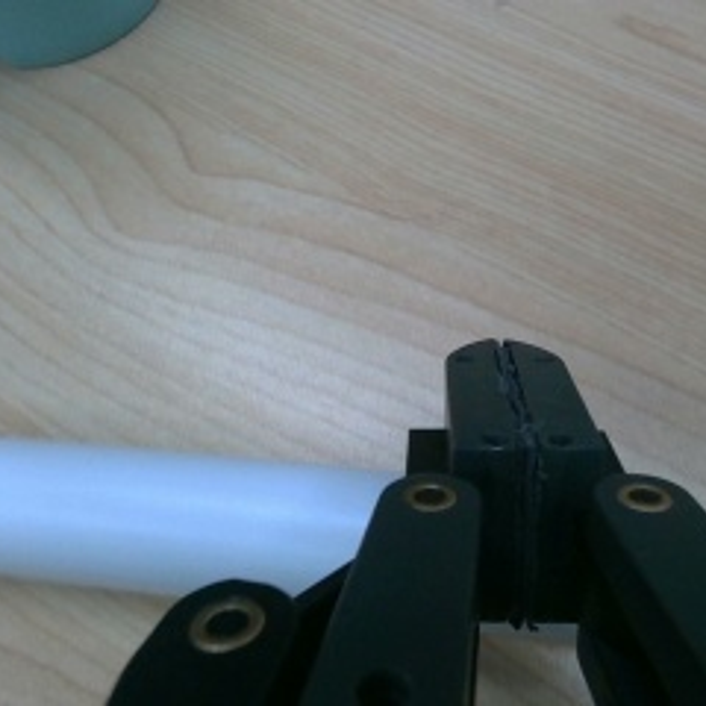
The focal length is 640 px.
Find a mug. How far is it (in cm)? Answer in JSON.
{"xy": [33, 33], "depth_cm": 18.1}
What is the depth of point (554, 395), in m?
0.09
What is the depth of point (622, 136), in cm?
16.6
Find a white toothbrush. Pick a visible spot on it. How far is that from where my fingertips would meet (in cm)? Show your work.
Where the fingertips would meet: pixel (496, 389), depth ≈ 11.2 cm
White toothbrush: pixel (69, 513), depth ≈ 11.5 cm
Forward = object depth - fingertip depth = 11.5 - 11.2 = 0.3 cm
Right of the fingertips ≈ -7.7 cm
Down from the fingertips ≈ 2.3 cm
Distance = sqrt(forward^2 + right^2 + down^2) = sqrt(0.3^2 + (-7.7)^2 + 2.3^2) = 8.0 cm
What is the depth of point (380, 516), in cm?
6.9
